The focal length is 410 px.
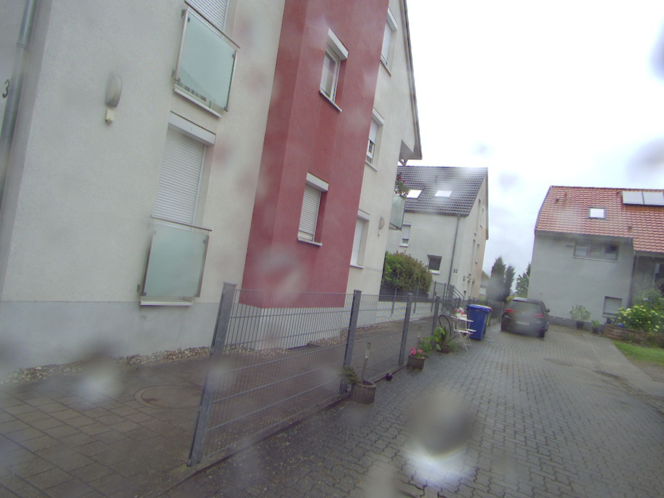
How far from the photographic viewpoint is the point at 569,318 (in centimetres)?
2575

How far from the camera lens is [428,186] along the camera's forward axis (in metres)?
28.8

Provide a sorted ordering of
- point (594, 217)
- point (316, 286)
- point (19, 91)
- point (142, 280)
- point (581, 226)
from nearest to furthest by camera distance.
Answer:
point (19, 91) → point (142, 280) → point (316, 286) → point (581, 226) → point (594, 217)

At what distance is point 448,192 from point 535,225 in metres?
6.08

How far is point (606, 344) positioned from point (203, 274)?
18.2m

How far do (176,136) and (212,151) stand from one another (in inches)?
25.7

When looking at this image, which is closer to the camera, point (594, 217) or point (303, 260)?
point (303, 260)

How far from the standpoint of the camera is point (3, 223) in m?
4.32

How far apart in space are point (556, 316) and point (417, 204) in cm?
1135

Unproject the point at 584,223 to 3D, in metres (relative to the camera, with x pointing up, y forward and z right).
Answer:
(1.59, 26.32, 16.40)

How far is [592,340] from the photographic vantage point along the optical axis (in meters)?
18.3

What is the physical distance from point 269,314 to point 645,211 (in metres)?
29.0

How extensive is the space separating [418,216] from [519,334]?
10967 mm

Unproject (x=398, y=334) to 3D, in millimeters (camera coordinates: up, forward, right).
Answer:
(-1411, 6945, 1137)

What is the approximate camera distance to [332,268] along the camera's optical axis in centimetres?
920

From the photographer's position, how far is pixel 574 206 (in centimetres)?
2846

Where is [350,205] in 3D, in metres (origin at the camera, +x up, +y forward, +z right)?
(0.99, 9.72, 0.45)

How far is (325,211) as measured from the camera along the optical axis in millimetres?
8676

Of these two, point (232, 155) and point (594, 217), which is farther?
point (594, 217)

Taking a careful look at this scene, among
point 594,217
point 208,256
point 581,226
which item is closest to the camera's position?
point 208,256

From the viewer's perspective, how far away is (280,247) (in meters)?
7.37

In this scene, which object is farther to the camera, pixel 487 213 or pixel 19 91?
pixel 487 213

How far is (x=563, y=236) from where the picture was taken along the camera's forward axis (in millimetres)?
26055
